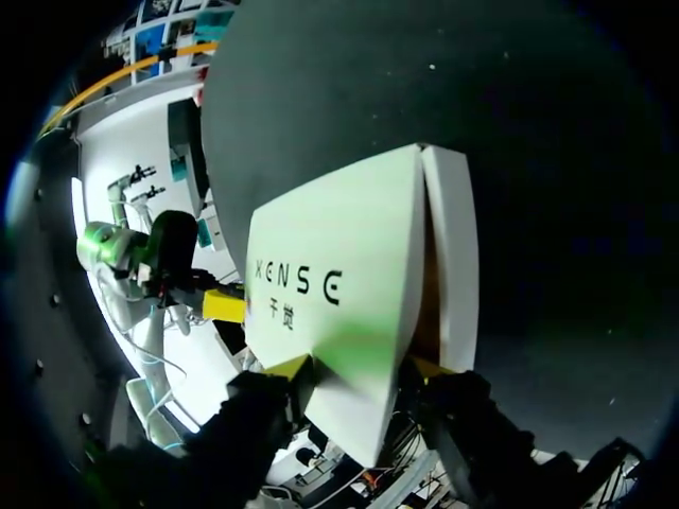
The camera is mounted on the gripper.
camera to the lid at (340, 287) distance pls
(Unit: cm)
~10.2 cm
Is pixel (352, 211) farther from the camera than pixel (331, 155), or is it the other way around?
Pixel (331, 155)
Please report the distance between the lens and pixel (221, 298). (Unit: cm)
~17.3 cm
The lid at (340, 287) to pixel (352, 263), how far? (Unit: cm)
~1.4 cm
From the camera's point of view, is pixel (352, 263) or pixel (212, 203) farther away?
Pixel (212, 203)
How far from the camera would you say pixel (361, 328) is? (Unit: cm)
~9.3 cm
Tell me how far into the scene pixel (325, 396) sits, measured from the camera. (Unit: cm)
~11.2 cm
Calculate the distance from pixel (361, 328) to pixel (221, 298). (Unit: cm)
~14.6 cm
